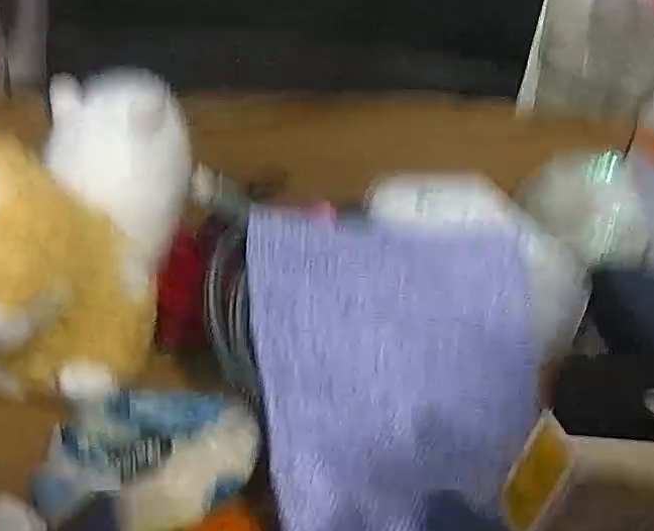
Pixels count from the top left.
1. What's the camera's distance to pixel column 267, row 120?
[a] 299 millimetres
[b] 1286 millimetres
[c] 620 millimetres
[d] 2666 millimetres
a
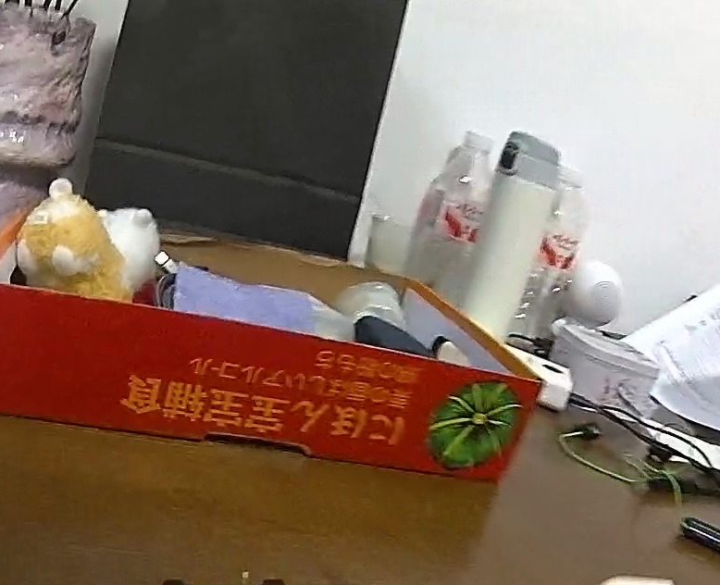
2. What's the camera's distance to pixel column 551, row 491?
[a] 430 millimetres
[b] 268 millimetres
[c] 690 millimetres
a
